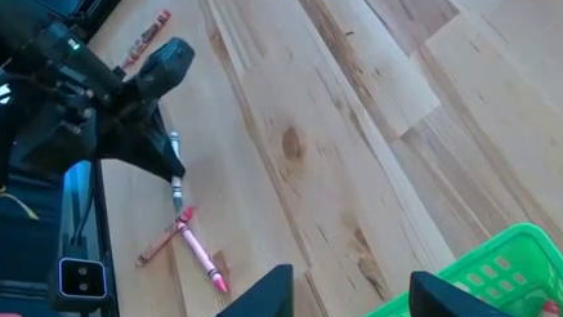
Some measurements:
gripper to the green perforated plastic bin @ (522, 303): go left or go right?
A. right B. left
A
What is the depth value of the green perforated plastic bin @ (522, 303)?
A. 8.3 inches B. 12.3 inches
A
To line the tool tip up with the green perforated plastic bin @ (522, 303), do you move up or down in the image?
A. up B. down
B
